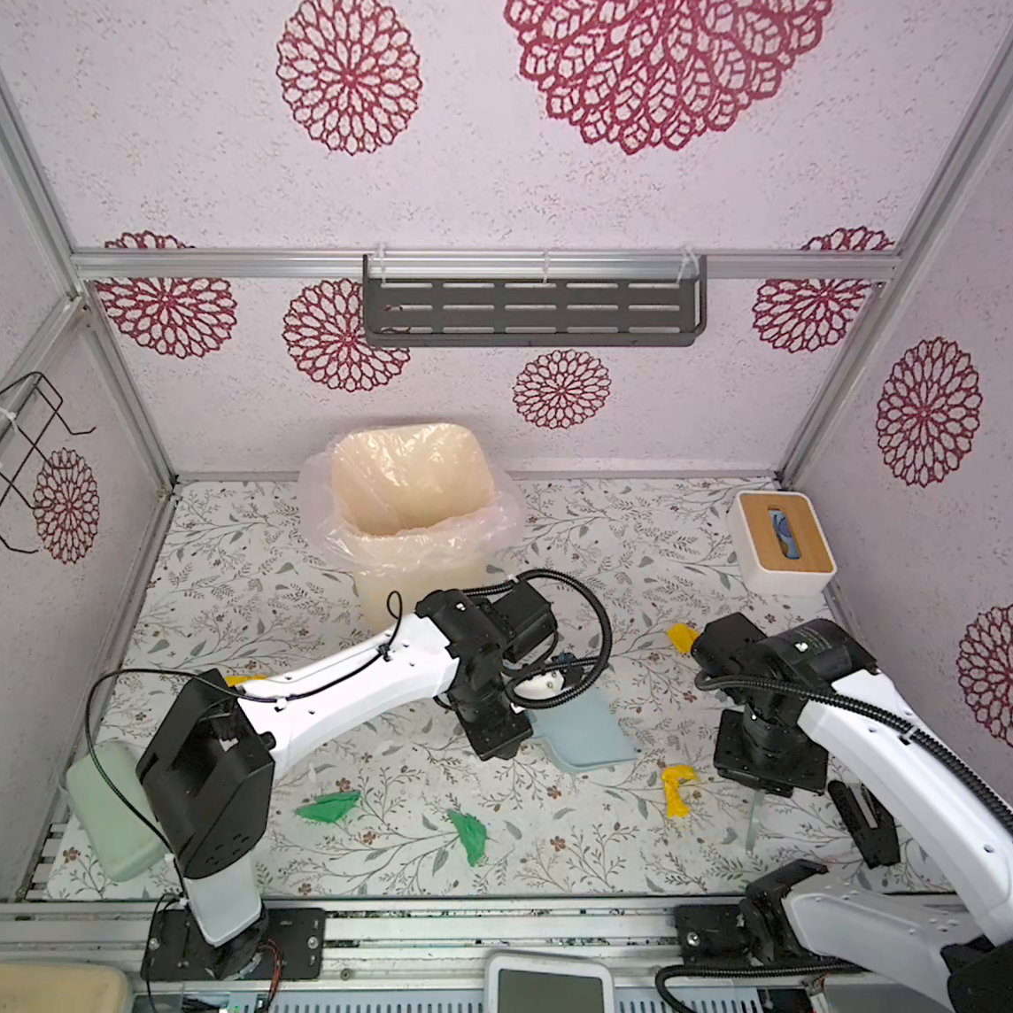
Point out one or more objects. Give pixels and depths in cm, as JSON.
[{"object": "cream sponge block", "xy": [97, 986], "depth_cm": 69.9}, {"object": "white digital clock", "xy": [517, 981], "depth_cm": 70.0}]
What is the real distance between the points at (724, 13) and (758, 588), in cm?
77.2
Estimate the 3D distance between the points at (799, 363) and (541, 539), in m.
0.52
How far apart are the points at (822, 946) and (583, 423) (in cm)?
83.9
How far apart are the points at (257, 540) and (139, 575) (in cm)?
21.5
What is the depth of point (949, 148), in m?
0.84
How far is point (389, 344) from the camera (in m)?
1.07
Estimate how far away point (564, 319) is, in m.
0.95
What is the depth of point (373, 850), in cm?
82.5
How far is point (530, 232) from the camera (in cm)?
92.9
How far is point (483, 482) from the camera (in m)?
0.87
